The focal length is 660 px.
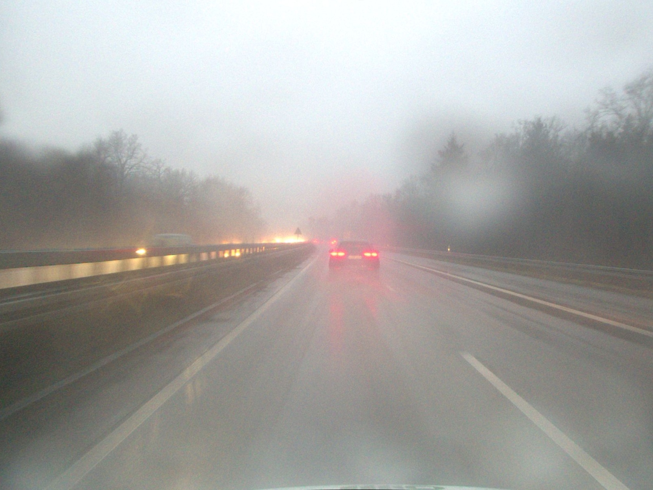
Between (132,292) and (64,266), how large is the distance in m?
1.12

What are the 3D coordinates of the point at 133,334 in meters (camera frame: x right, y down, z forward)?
(-2.73, 1.20, 9.49)

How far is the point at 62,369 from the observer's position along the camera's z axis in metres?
6.94

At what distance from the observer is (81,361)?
7487 millimetres

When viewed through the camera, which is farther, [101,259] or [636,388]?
[101,259]

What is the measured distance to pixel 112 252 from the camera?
35.5 feet

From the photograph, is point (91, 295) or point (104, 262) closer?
point (91, 295)

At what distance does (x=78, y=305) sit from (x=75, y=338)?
81 cm

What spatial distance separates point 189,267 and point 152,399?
442 inches

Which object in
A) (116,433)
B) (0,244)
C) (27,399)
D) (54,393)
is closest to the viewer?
(116,433)

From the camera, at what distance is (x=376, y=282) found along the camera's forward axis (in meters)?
22.5

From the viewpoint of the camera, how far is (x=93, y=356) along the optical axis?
26.0 ft

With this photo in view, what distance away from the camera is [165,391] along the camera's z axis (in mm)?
6723

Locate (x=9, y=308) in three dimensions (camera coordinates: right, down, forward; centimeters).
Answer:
(-337, 64, 719)

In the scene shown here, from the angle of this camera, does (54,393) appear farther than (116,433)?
Yes

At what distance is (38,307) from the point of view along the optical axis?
24.4 ft

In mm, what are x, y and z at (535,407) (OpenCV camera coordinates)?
(2002, 1482, 6221)

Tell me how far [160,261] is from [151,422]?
9393mm

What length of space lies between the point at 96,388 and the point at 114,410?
111 cm

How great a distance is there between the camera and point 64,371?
7196mm

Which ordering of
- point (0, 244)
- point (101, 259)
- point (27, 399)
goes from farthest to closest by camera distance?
point (101, 259) > point (0, 244) > point (27, 399)

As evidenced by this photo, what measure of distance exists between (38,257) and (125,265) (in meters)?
3.90

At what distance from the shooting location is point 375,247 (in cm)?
2273
